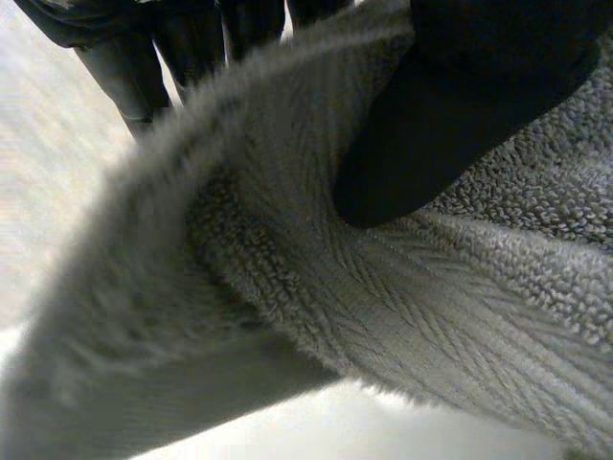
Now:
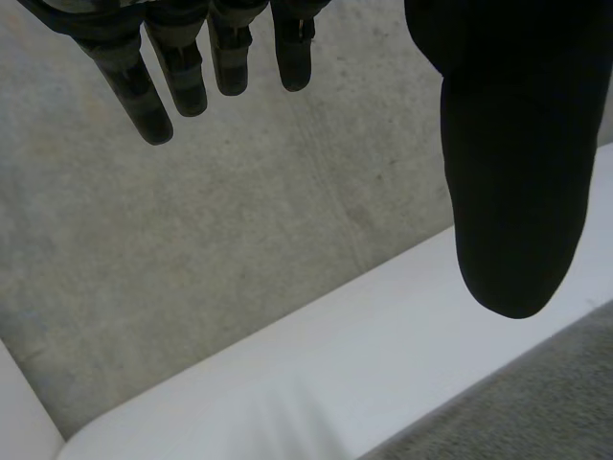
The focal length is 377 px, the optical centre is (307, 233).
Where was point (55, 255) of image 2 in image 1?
out of view
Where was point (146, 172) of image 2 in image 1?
out of view
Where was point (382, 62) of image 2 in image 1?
out of view
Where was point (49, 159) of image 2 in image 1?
out of view
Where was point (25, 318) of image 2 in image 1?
out of view
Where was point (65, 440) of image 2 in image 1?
out of view
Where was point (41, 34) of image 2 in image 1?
out of view
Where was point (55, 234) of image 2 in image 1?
out of view
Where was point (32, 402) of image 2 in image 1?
out of view
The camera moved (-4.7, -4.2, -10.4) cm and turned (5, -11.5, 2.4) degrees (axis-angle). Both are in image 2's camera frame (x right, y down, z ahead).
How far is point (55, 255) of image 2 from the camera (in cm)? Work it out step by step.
In image 1: out of view, so can't triangulate
Depth by eye ≈ 57.6 cm
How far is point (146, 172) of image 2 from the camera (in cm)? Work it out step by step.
In image 1: out of view, so can't triangulate
Depth by eye ≈ 60.4 cm
